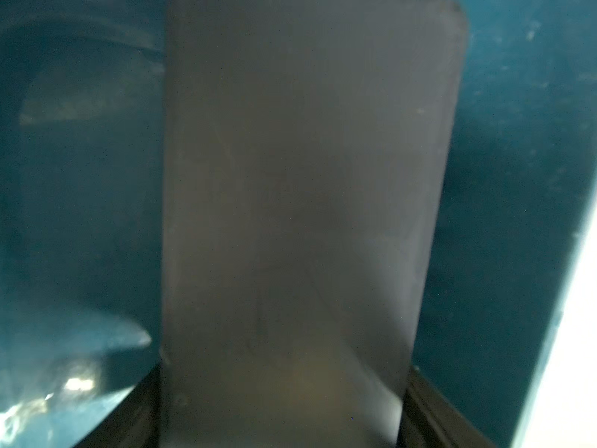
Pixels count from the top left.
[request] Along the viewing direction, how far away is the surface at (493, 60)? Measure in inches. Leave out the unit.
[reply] 2.5
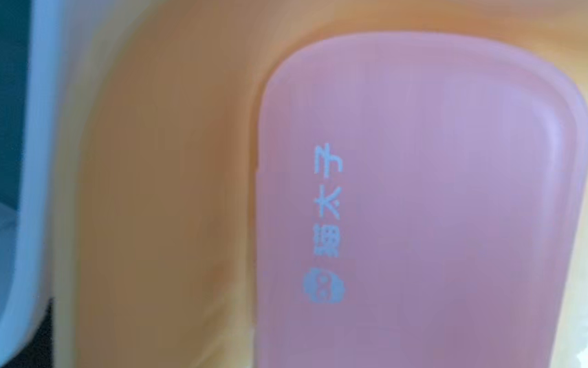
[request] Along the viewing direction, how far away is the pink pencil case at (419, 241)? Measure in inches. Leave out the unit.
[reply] 4.4
